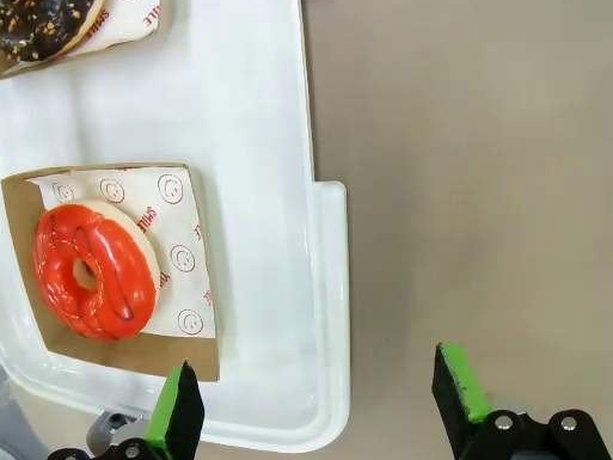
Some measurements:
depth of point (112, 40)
approx. 20.1 centimetres
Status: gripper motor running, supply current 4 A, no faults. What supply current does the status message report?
The reported supply current is 4 A.
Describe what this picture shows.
A white tray on a plain beige surface holds two open cardboard boxes lined with printed paper, one with a red-glazed donut and one with a dark-glazed donut, with black and green gripper fingers at the bottom edge.
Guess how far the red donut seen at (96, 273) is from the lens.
approx. 22.7 centimetres
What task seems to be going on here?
A gripper seems to be handling or arranging donuts in paper-lined boxes on a tray.
